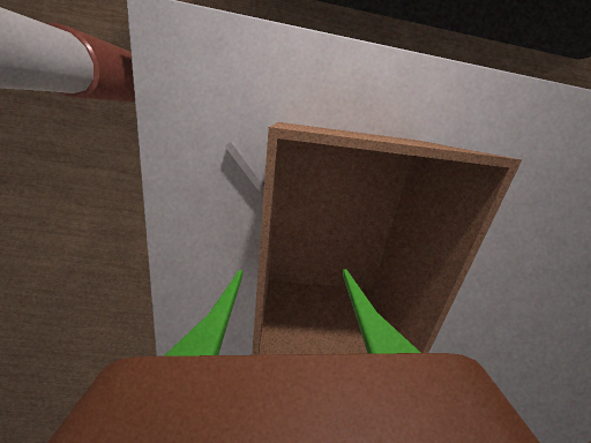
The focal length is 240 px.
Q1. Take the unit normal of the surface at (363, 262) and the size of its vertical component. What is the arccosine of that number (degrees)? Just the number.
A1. 0

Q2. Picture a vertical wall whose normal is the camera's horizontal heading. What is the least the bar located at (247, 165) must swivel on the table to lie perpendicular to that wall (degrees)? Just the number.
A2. 31

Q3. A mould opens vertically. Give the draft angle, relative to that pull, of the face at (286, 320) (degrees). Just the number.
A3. 0

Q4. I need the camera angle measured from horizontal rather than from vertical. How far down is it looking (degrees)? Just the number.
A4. 66

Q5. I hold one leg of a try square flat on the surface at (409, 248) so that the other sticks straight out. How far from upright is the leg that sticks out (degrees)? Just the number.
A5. 90

